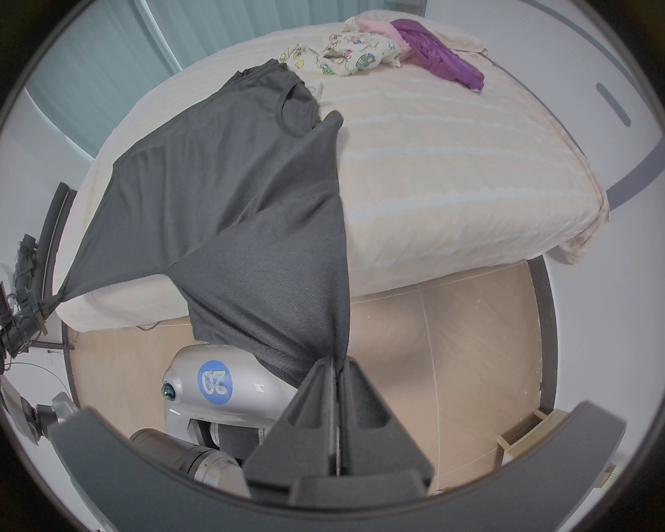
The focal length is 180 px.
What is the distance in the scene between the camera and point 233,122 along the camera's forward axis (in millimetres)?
230

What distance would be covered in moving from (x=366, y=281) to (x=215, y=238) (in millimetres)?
194

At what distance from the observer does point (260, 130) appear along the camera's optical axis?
21.5 centimetres

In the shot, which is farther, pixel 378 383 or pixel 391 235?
pixel 378 383

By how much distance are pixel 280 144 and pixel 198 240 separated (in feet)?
0.517

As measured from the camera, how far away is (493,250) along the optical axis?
0.234m

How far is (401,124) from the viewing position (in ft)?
0.688

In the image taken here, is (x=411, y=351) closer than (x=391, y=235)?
No

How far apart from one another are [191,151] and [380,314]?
0.622 meters

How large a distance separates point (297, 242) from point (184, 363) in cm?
43.0

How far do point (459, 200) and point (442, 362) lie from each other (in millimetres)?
563

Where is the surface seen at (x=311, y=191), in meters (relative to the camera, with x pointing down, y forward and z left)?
(-0.075, 0.170, 0.021)

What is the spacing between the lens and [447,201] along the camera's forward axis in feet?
0.597

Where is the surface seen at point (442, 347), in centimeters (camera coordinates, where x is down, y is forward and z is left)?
(27.5, 51.7, -37.3)

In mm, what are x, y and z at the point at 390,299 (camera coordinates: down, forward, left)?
(107, 567, -192)

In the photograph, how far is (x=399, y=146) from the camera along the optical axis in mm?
198

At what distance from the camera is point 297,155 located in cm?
16.9

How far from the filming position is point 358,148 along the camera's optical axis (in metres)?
0.199

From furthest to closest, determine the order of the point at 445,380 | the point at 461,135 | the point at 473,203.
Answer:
the point at 445,380, the point at 461,135, the point at 473,203

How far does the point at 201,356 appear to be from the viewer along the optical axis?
1.076 ft

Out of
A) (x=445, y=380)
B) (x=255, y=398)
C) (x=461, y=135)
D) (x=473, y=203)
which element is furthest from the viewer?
(x=445, y=380)

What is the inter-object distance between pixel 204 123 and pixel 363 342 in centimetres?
68.8

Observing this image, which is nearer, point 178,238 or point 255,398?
point 178,238
